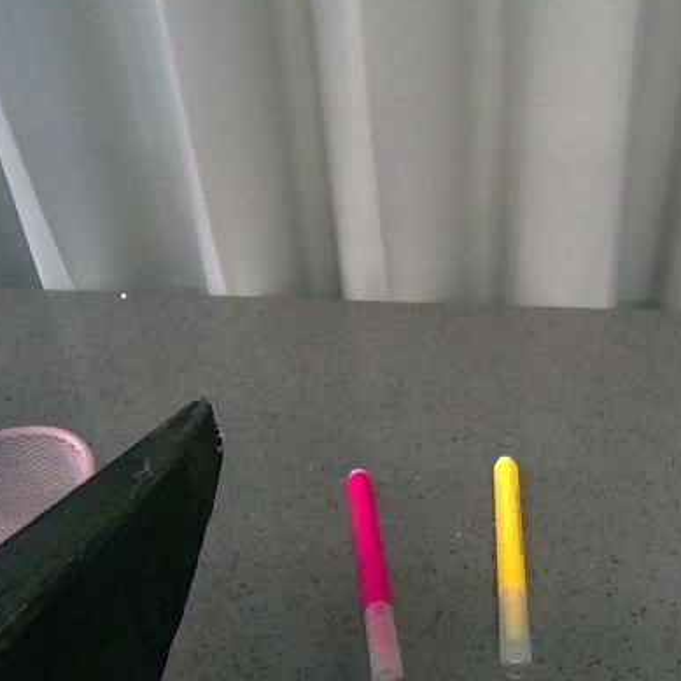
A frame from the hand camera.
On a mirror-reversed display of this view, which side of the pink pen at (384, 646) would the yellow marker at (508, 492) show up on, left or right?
left
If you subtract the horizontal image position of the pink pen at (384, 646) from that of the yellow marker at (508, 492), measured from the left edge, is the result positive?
yes
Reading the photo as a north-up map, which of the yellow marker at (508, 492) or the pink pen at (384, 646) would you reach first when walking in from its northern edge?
the yellow marker
